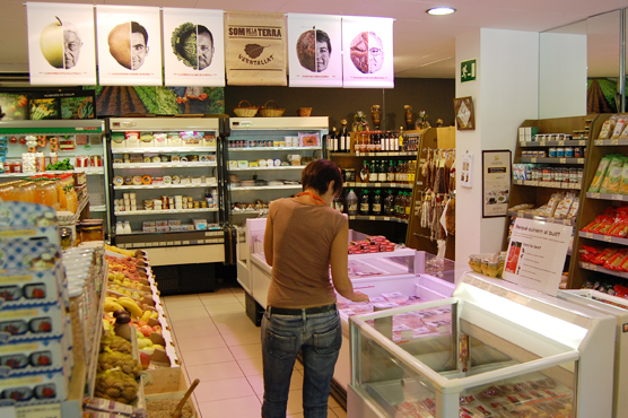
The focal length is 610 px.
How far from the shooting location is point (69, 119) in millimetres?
8125

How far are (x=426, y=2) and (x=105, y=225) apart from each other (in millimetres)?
4854

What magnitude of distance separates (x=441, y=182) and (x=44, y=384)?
6491 millimetres

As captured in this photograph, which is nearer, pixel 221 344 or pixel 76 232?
pixel 76 232

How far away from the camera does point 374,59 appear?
5396 millimetres

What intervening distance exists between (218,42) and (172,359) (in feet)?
8.66

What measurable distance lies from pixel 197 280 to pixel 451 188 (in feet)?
11.5

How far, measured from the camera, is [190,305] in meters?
7.48

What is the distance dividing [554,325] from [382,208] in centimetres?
645

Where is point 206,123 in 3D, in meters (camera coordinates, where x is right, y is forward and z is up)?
(-1.40, 8.07, 1.10)

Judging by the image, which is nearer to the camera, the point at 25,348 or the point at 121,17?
the point at 25,348

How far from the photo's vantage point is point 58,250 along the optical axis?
1.36 meters

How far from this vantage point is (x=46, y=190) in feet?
10.8

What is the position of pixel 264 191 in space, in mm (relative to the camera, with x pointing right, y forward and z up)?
(-698, 8819, 247)

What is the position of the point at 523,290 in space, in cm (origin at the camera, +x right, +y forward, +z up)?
(97, 278, -38)

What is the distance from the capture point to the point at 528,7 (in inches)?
214

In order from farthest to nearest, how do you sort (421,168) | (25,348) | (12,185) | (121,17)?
(421,168)
(121,17)
(12,185)
(25,348)

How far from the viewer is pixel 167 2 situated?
205 inches

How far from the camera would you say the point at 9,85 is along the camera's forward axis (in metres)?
8.42

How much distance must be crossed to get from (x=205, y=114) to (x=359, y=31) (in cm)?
366

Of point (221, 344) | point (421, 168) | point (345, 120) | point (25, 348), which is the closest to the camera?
point (25, 348)

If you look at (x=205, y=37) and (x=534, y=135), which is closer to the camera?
(x=205, y=37)

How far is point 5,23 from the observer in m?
5.80
